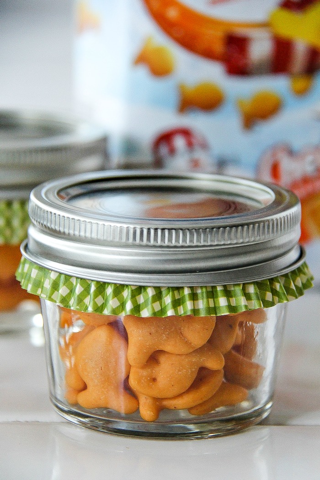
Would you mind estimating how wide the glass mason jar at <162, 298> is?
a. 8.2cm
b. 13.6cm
a
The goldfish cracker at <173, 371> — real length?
2.5cm
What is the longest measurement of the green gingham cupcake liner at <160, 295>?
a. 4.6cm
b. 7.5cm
b
